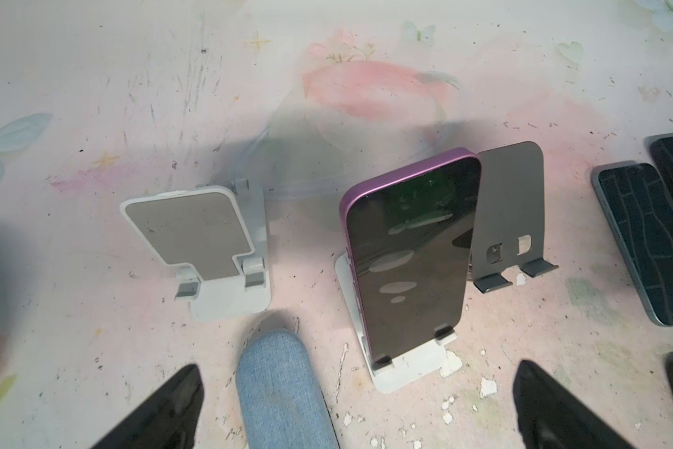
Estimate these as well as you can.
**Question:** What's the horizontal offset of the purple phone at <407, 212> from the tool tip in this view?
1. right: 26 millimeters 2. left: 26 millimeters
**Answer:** 1. right: 26 millimeters

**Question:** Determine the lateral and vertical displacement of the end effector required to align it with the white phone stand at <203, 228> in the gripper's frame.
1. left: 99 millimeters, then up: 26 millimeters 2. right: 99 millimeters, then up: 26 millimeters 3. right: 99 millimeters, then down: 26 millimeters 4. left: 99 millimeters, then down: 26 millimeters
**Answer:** 4. left: 99 millimeters, then down: 26 millimeters

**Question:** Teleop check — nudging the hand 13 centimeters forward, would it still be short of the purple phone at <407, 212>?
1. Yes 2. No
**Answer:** 2. No

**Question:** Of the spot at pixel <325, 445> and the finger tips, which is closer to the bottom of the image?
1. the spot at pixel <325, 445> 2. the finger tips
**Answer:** 1. the spot at pixel <325, 445>

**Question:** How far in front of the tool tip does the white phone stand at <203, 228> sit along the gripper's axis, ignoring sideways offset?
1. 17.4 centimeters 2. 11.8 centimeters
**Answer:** 2. 11.8 centimeters

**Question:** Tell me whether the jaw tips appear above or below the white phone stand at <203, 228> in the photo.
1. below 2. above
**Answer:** 1. below

